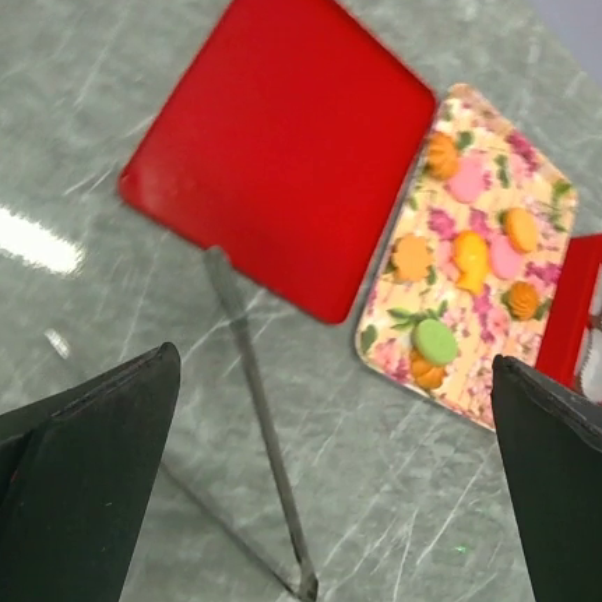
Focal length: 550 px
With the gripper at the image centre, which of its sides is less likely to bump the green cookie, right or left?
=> left
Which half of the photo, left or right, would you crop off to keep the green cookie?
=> left
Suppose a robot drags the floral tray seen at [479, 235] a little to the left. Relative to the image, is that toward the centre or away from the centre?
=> toward the centre
